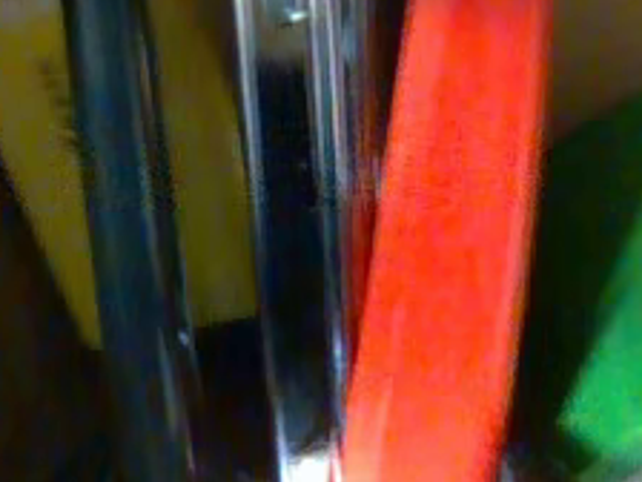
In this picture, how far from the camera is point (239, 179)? about 3.3 in
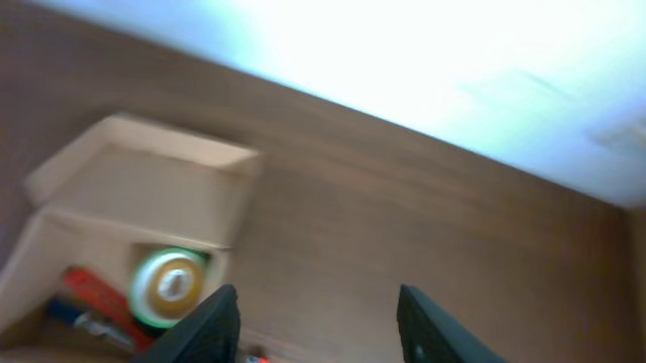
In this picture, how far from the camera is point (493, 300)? about 20.3 in
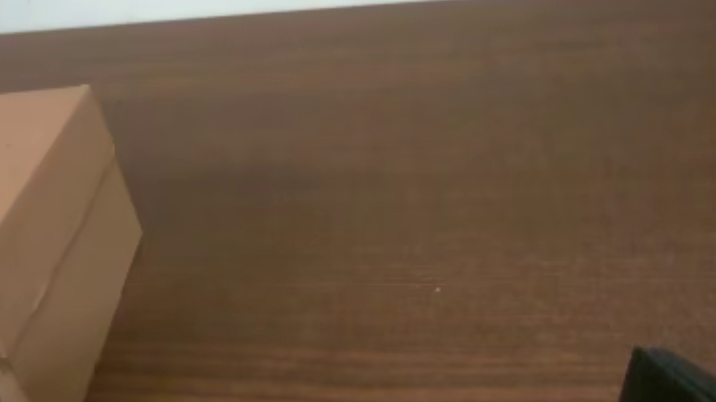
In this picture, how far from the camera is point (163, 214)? about 15.2 in
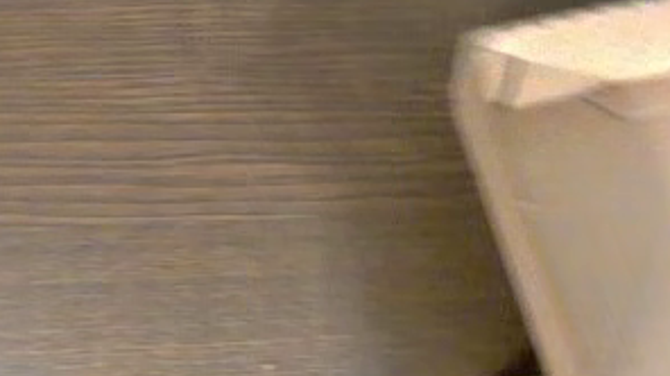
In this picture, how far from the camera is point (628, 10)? about 10.1 in
